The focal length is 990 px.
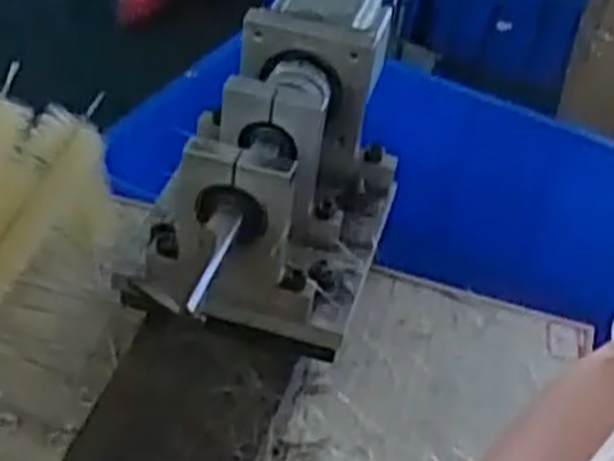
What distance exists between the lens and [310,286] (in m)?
0.573

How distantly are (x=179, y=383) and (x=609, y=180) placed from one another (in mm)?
732

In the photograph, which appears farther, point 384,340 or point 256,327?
point 384,340

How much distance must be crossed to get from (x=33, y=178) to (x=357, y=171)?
221 mm

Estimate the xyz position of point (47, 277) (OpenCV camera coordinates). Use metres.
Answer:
(-0.174, 0.032, 0.658)

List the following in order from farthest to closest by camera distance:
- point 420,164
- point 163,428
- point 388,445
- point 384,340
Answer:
point 420,164, point 384,340, point 388,445, point 163,428

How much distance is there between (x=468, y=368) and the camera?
0.695 meters

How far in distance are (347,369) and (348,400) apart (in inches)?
1.04

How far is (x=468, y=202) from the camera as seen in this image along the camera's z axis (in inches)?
44.16

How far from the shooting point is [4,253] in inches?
25.55

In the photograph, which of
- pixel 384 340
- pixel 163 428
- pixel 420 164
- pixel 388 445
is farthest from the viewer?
pixel 420 164

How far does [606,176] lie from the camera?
45.49 inches

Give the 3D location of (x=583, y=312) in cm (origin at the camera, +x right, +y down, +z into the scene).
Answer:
(33.7, 10.0, 120.6)

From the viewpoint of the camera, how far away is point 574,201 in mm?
1166

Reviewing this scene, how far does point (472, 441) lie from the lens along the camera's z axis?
630 millimetres

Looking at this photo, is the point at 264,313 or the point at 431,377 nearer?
the point at 264,313

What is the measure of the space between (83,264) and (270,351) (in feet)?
0.544

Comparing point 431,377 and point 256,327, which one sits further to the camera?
point 431,377

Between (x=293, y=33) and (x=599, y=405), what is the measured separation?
324mm

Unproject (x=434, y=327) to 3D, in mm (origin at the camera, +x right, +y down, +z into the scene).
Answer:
(92, 71, 716)

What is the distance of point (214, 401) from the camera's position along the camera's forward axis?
0.572 m

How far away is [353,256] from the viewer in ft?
2.098

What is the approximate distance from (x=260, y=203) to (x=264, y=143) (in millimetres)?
67
